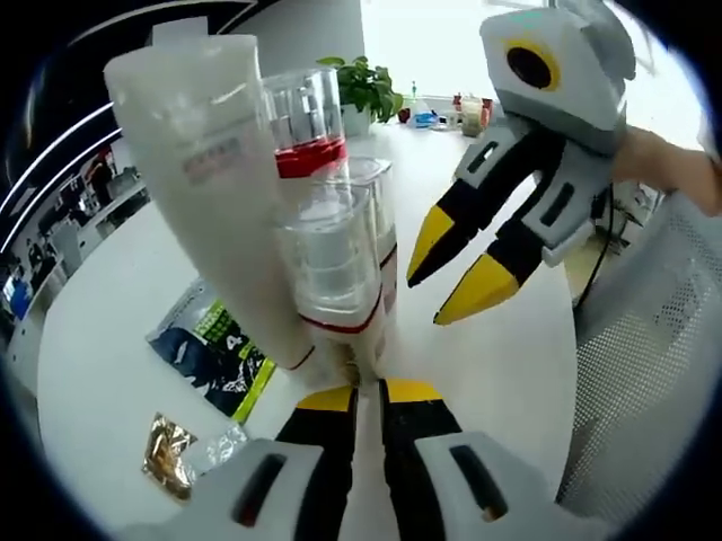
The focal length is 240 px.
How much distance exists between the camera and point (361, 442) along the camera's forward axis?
4.43 inches

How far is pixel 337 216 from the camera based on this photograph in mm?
64

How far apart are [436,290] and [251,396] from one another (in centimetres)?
16.9

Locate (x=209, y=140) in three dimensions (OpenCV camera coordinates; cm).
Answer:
(-4.7, -3.9, 5.2)

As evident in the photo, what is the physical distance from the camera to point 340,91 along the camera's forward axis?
61.4 cm

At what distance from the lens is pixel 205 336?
170mm

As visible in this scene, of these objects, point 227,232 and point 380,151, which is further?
point 380,151

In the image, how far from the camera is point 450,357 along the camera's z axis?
0.492 feet

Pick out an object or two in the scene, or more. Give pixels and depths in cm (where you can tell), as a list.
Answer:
- mesh chair (653,337)
- white round table (495,361): 14.2 cm
- potted plant (368,85): 61.3 cm
- red band (302,160)
- tall white tube (197,170): 5.2 cm
- gold foil packet (169,451)

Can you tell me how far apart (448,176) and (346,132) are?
54.1 cm

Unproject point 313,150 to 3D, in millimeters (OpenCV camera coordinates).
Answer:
(-23, -52, 93)

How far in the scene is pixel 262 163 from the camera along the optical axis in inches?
2.92

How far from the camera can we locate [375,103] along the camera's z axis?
668mm

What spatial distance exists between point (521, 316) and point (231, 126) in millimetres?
222

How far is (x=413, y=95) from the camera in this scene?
120.6 centimetres

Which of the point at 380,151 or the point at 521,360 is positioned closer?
the point at 521,360

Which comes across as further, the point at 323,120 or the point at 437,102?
the point at 437,102

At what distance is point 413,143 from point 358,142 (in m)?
0.17
